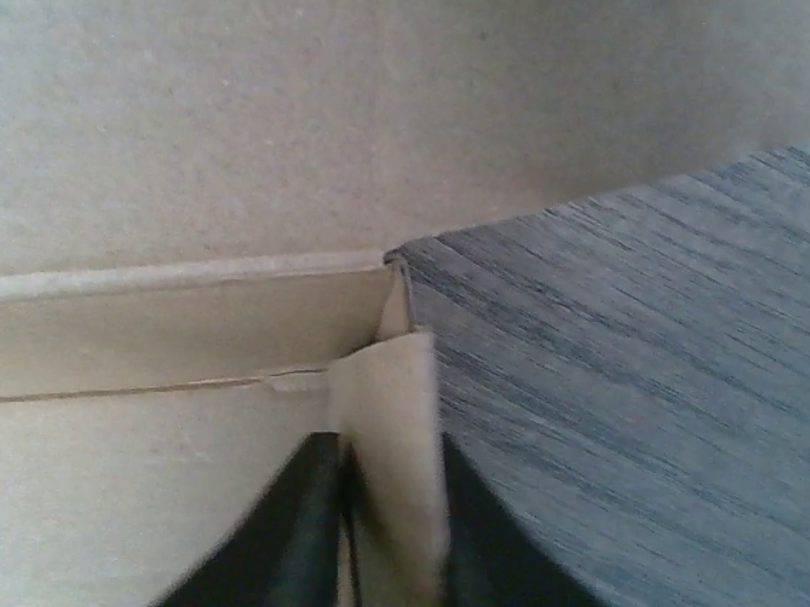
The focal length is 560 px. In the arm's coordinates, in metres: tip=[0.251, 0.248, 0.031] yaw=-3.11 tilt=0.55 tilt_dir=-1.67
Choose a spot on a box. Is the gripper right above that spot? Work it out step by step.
Box: pixel (186, 128)
Where the gripper would land: (377, 465)
Error right in the image ≈ -0.040 m
Error up in the image ≈ 0.066 m
Image right, in the arm's axes = (cos(yaw), sin(yaw)) = (cos(-3.11), sin(-3.11)) = (-1.000, -0.032)
Image up, in the arm's axes = (-sin(yaw), cos(yaw)) = (0.032, -1.000)
Move = error right * image right + error up * image up = -0.040 * (-1.000, -0.032) + 0.066 * (0.032, -1.000) = (0.042, -0.065) m
New position = tip + move = (0.251, 0.248) + (0.042, -0.065) = (0.293, 0.183) m
Distance to move = sqrt(0.042^2 + (-0.065)^2) = 0.077 m
Lined up (within 0.02 m)? 0.077 >= 0.02, so no
